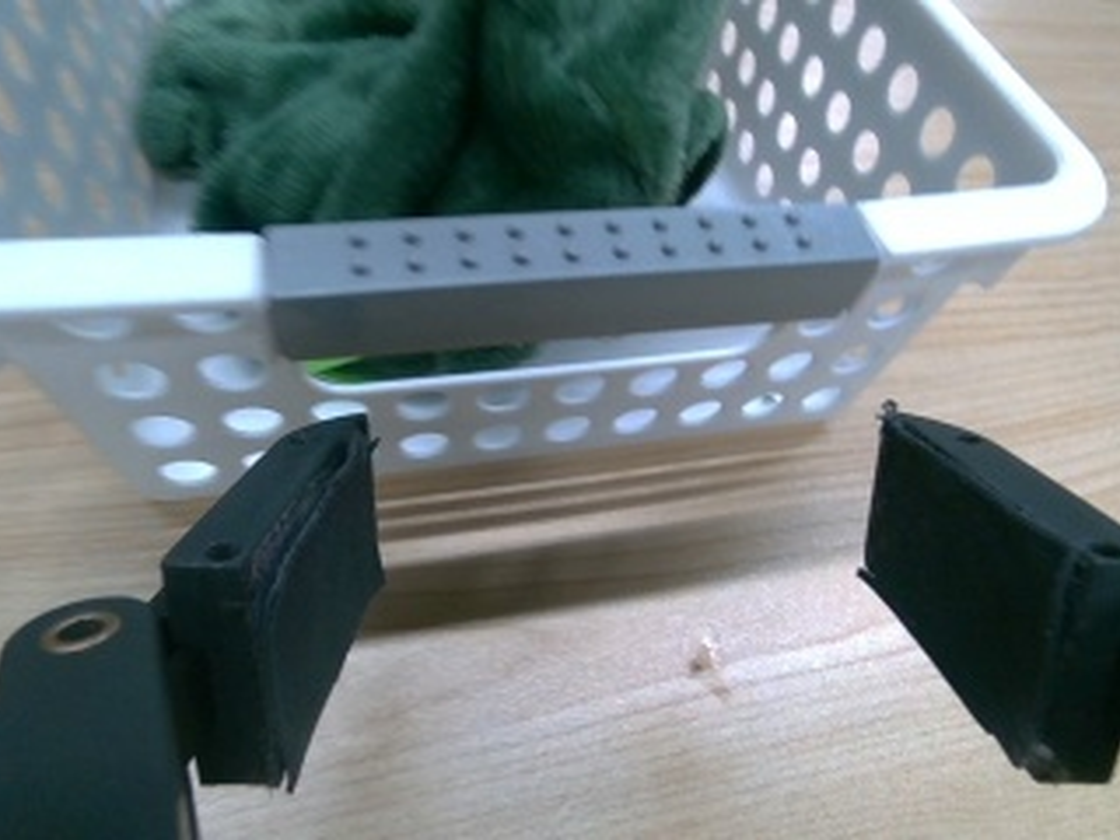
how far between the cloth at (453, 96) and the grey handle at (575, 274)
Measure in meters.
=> 0.064
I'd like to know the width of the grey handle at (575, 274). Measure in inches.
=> 0.6
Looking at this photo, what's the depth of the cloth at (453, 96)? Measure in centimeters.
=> 13.9
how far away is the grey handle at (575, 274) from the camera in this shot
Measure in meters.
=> 0.094
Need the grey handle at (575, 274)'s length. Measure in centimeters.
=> 7.9
